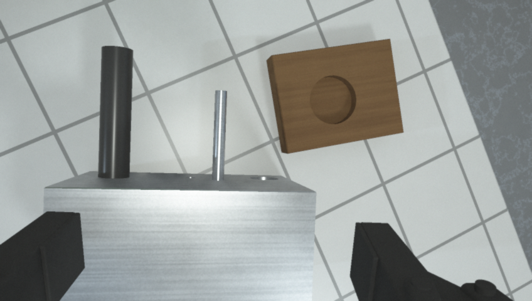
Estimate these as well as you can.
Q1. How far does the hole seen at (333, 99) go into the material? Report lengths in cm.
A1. About 0.7cm

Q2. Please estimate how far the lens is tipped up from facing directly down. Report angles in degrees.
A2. About 10 degrees

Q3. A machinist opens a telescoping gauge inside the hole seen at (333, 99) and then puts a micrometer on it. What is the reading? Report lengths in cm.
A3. About 2.6cm

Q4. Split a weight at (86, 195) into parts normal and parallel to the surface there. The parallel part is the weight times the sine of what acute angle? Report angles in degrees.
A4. About 0 degrees

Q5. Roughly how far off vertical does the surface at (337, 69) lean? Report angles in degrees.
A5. About 90 degrees

